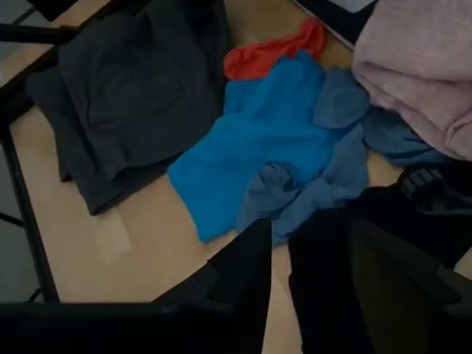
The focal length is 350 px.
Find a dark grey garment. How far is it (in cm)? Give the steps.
Position in the image: (129, 96)
Edges: (57, 143), (226, 34)
Apparent size = √((226 - 57)² + (143 - 34)²) = 201 px
Actual size ≈ 29.7 cm
Depth = focal length × actual size / apparent size = 350 × 29.7 / 201 = 51.7 cm
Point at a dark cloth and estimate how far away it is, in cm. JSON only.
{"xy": [336, 340], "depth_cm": 32.0}
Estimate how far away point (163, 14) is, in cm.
52.1
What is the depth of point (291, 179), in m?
0.381
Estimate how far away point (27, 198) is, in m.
0.531
